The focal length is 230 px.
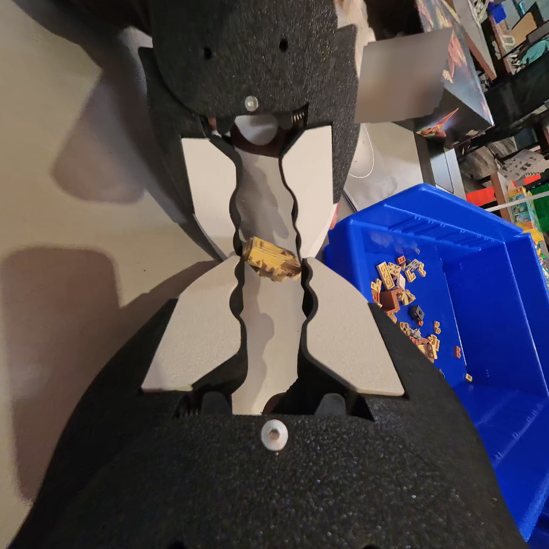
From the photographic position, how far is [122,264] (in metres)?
0.143

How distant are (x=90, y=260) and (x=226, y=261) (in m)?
0.084

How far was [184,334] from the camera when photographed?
0.254 feet

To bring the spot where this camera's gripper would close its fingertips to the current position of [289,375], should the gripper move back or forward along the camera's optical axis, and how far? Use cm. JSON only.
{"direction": "forward", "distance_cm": 4.3}

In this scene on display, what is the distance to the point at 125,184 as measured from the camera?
15.2 cm

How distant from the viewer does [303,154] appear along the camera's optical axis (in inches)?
4.65

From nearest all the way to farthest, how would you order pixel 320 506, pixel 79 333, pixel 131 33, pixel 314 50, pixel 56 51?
pixel 320 506, pixel 314 50, pixel 79 333, pixel 56 51, pixel 131 33

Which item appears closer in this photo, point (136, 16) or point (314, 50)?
point (314, 50)

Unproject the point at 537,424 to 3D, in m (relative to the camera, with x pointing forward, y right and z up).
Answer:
(0.227, 0.260, -0.148)

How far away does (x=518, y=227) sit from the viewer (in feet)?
0.901

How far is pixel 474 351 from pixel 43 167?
505mm

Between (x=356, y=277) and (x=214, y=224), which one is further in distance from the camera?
(x=356, y=277)

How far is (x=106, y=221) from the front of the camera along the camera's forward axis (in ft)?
0.468

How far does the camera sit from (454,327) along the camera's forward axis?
350mm

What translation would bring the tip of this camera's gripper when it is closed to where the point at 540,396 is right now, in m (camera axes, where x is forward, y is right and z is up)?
(0.138, 0.326, -0.158)

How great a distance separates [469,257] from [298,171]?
358 mm

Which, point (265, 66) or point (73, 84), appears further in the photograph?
point (73, 84)

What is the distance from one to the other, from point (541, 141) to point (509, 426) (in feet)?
15.716

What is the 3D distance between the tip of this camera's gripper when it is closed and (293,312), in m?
0.074

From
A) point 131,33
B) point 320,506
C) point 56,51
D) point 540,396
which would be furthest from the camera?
point 540,396

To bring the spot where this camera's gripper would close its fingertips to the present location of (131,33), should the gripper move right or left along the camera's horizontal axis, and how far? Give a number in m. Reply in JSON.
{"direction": "left", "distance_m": 0.109}

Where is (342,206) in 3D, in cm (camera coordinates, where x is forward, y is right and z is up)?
(27.2, 8.1, 8.0)

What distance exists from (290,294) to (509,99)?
3.878 metres

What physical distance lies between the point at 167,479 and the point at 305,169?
129mm

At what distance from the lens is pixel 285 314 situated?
197mm

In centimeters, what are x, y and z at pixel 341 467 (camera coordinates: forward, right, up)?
(4.5, 1.3, -3.8)

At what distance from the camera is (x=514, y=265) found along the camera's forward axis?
12.17 inches
